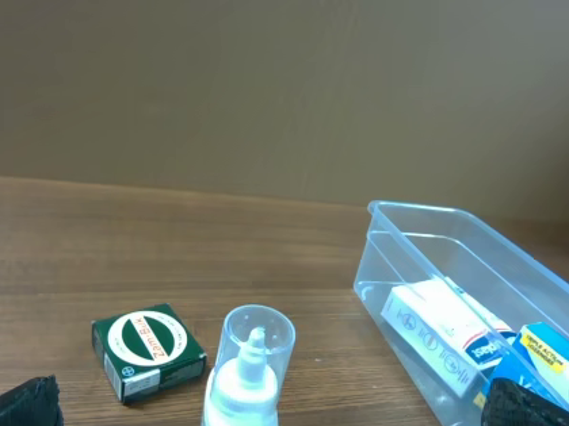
Comparing the green box located at x=152, y=356 and the container located at x=431, y=242, the object at the smaller distance from the gripper's fingertips is the green box.
Vertical direction of the bottle from the container located at x=431, y=242 in the frame: down
the depth move for the container located at x=431, y=242 to reach the bottle, relative to the camera, is closer
With respect to the green box located at x=152, y=356, the bottle is positioned to the right in the frame.
